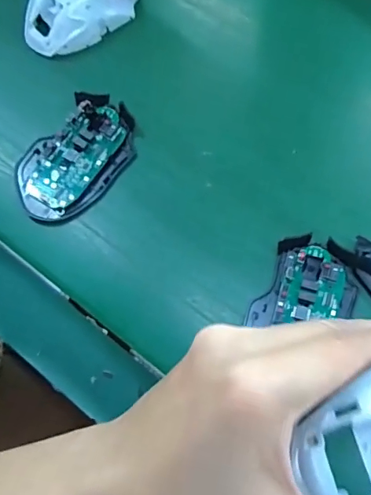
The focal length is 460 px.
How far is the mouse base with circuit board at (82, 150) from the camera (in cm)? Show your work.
Edge pixels: (124, 104), (29, 217)
Real size ≈ 12.0 cm
Apparent size = √((124 - 29)² + (217 - 104)²) = 148 px
Depth = focal length × real size / apparent size = 460 × 12.0 / 148 = 37.3 cm
